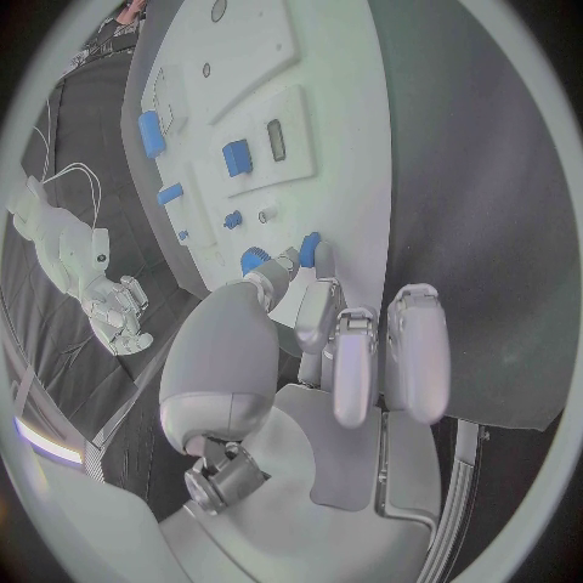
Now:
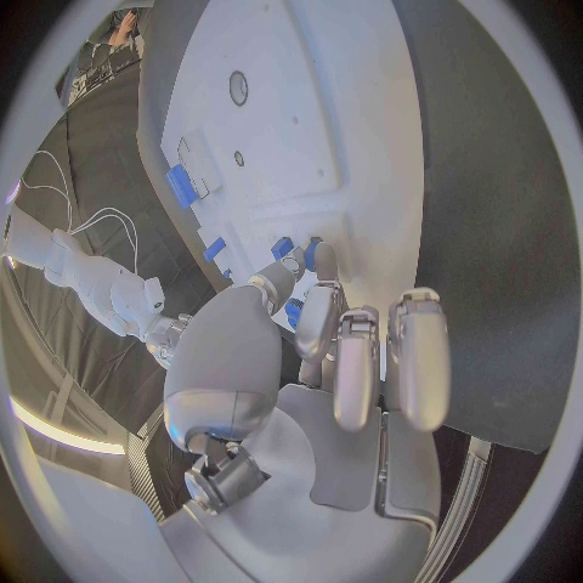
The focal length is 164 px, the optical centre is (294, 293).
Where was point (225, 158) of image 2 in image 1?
[194, 81]
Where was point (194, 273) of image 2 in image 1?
[161, 270]
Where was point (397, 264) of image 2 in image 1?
[368, 133]
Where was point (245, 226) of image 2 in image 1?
[204, 159]
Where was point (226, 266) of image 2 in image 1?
[182, 226]
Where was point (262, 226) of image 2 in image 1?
[220, 145]
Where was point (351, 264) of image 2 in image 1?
[313, 149]
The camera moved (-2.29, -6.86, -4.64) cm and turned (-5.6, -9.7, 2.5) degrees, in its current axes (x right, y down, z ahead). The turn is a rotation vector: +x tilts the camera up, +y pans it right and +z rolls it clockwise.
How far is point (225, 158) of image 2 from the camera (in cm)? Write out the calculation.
Match in image 1: (194, 81)
Lens distortion: too large to triangulate
Depth by eye: about 14.1 cm
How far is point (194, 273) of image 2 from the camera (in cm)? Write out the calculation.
Match in image 1: (161, 270)
Lens distortion: too large to triangulate
Depth by eye: about 110.5 cm
